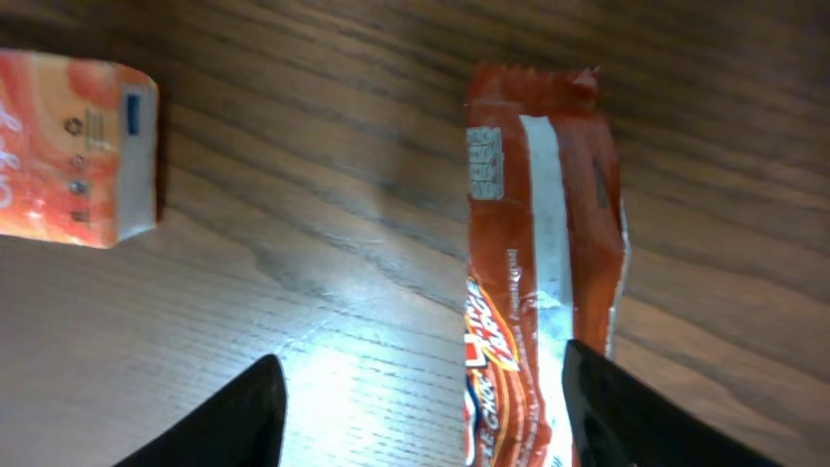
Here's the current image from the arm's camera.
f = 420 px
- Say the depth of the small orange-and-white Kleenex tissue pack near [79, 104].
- 11.7 cm.
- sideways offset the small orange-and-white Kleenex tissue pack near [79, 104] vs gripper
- 9.3 cm to the left.
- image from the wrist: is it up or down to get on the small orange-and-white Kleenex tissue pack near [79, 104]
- Up.
